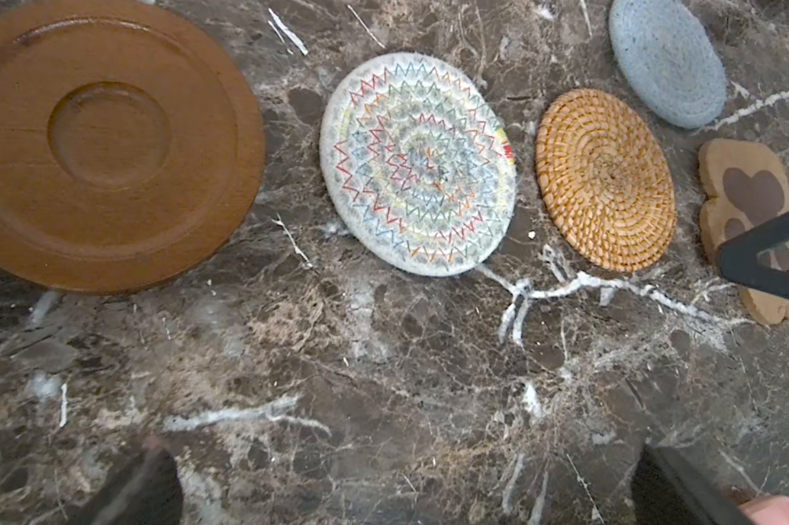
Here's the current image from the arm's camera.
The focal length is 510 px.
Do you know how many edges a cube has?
A cube has twelve edges.
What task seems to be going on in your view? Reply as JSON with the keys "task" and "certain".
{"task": "handling or arranging coasters on a marbled surface", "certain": false}
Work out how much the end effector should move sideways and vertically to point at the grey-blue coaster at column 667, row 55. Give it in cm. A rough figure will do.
19 to the right, 0 up
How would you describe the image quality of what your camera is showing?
The scene is evenly lit and the coasters are fairly clear, while the dark parts at the bottom edge look blurry.
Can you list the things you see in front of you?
I see a round brown wooden plate or tray, a pale round mat with colourful zigzag stitching, a woven tan coaster, a grey-blue round coaster, a brown shaped piece with darker patches, and some dark gripper-like parts, all over a marbled surface.
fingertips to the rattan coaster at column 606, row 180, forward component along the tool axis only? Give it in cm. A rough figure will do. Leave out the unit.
21
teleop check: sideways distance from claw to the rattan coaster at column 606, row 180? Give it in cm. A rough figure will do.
12 to the right
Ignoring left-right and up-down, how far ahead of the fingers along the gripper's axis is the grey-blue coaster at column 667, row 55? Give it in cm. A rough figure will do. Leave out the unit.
30
